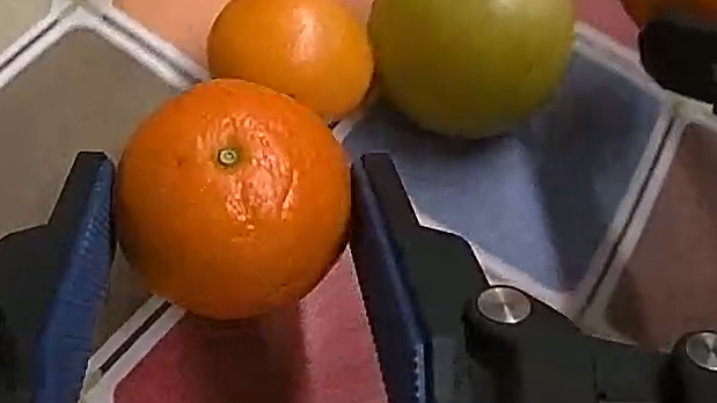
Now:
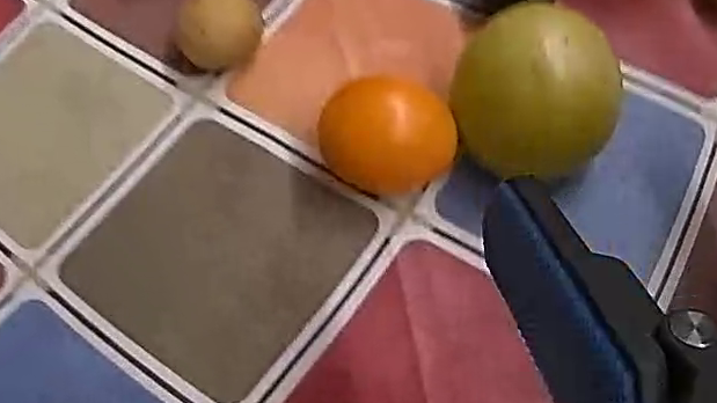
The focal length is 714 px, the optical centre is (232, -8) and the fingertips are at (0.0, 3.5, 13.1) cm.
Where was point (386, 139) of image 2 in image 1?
[287, 58]
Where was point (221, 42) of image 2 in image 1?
out of view
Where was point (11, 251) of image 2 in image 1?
out of view
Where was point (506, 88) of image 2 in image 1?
[436, 20]
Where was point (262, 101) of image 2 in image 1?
[151, 11]
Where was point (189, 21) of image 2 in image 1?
out of view
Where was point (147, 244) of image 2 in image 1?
out of view
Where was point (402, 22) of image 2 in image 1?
out of view
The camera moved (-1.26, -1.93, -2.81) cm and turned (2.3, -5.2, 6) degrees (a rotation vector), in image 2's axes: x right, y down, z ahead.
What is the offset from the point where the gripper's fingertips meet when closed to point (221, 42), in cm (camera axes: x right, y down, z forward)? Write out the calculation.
Same point in image 1: out of view, so can't triangulate
Depth by eye ≈ 21.5 cm
Right of the camera = (x − centre x) × depth ÷ focal length = (221 − 232) × 21.5 ÷ 714 = -0.3 cm
Down from the camera = (y − centre y) × depth ÷ focal length = (42 − (-8)) × 21.5 ÷ 714 = 1.5 cm
From the fingertips = (right, down, depth) − fingertips = (-0.3, 1.5, 21.5) − (0.0, 3.5, 13.1) = (-0.3, -2.0, 8.4) cm
Between the fingers? no
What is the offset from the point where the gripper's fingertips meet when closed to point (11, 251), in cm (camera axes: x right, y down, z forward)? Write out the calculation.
Same point in image 1: out of view, so can't triangulate
Depth by eye ≈ 19.5 cm
Right of the camera ≈ -6.6 cm
Down from the camera ≈ 7.7 cm
From the fingertips = (right, down, depth) − fingertips = (-6.6, 7.7, 19.5) − (0.0, 3.5, 13.1) = (-6.6, 4.2, 6.4) cm
Between the fingers? no
